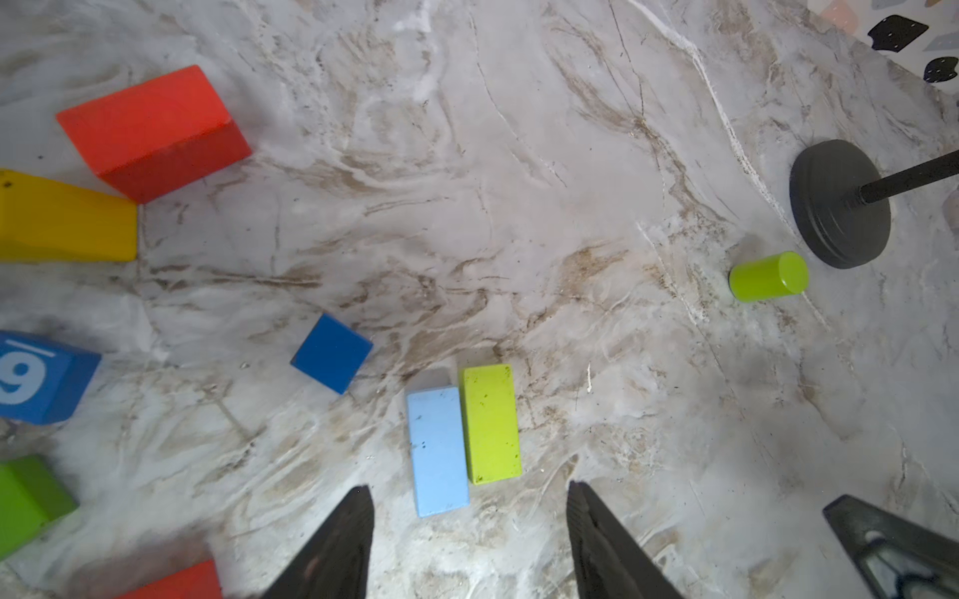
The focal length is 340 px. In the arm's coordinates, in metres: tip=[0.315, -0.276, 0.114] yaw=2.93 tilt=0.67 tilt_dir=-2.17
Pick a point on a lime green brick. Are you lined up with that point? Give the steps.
Lime green brick: at (490, 422)
Going straight down, the gripper lands at: (420, 442)
Gap right in the picture ≈ 0.039 m
Gap up in the picture ≈ 0.008 m
Picture right, in the arm's axes = (cos(yaw), sin(yaw)) = (cos(2.93), sin(2.93)) = (-0.978, 0.210)
Picture up, in the arm's axes = (-sin(yaw), cos(yaw)) = (-0.210, -0.978)
Move = gap right × picture right + gap up × picture up = 0.039 × (-0.978, 0.210) + 0.008 × (-0.210, -0.978) = (-0.040, 0.000) m
New position = tip + move = (0.315, -0.276) + (-0.040, 0.000) = (0.275, -0.276) m
Distance to move = √((-0.040)² + 0.000²) = 0.040 m
Lined up (within 0.02 m)? 0.040 ≥ 0.02, so no
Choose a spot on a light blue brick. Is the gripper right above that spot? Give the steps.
Light blue brick: at (438, 450)
Going straight down, the gripper lands at: (420, 442)
Gap right in the picture ≈ 0.009 m
Gap up in the picture ≈ -0.004 m
Picture right, in the arm's axes = (cos(yaw), sin(yaw)) = (cos(2.93), sin(2.93)) = (-0.978, 0.210)
Picture up, in the arm's axes = (-sin(yaw), cos(yaw)) = (-0.210, -0.978)
Move = gap right × picture right + gap up × picture up = 0.009 × (-0.978, 0.210) + (-0.004) × (-0.210, -0.978) = (-0.008, 0.006) m
New position = tip + move = (0.315, -0.276) + (-0.008, 0.006) = (0.307, -0.270) m
Distance to move = √((-0.008)² + 0.006²) = 0.010 m
Lined up (within 0.02 m)? 0.010 < 0.02, so yes
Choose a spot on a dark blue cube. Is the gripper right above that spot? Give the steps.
Dark blue cube: at (332, 352)
Going straight down, the gripper lands at: (420, 442)
Gap right in the picture ≈ -0.047 m
Gap up in the picture ≈ 0.045 m
Picture right, in the arm's axes = (cos(yaw), sin(yaw)) = (cos(2.93), sin(2.93)) = (-0.978, 0.210)
Picture up, in the arm's axes = (-sin(yaw), cos(yaw)) = (-0.210, -0.978)
Move = gap right × picture right + gap up × picture up = -0.047 × (-0.978, 0.210) + 0.045 × (-0.210, -0.978) = (0.037, -0.054) m
New position = tip + move = (0.315, -0.276) + (0.037, -0.054) = (0.352, -0.330) m
Distance to move = √(0.037² + (-0.054)²) = 0.065 m
Lined up (within 0.02 m)? 0.065 ≥ 0.02, so no
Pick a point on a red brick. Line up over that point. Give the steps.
Red brick: at (153, 130)
Going straight down, the gripper lands at: (420, 442)
Gap right in the picture ≈ -0.127 m
Gap up in the picture ≈ 0.137 m
Picture right, in the arm's axes = (cos(yaw), sin(yaw)) = (cos(2.93), sin(2.93)) = (-0.978, 0.210)
Picture up, in the arm's axes = (-sin(yaw), cos(yaw)) = (-0.210, -0.978)
Move = gap right × picture right + gap up × picture up = -0.127 × (-0.978, 0.210) + 0.137 × (-0.210, -0.978) = (0.095, -0.161) m
New position = tip + move = (0.315, -0.276) + (0.095, -0.161) = (0.410, -0.437) m
Distance to move = √(0.095² + (-0.161)²) = 0.187 m
Lined up already (within 0.02 m)? 0.187 ≥ 0.02, so no
